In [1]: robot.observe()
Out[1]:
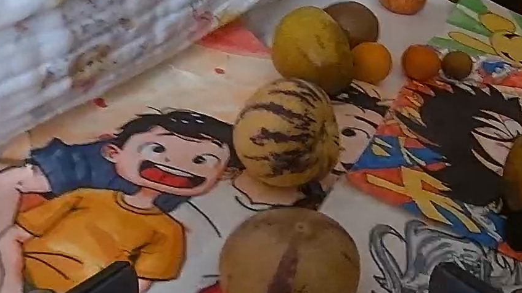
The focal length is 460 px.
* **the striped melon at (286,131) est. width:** 5 cm
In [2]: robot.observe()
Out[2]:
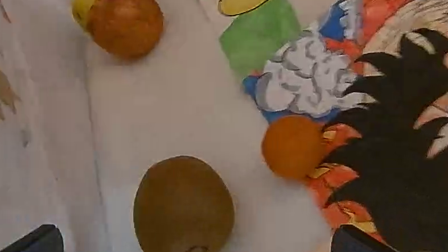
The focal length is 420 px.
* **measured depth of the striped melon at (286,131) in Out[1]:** 20 cm
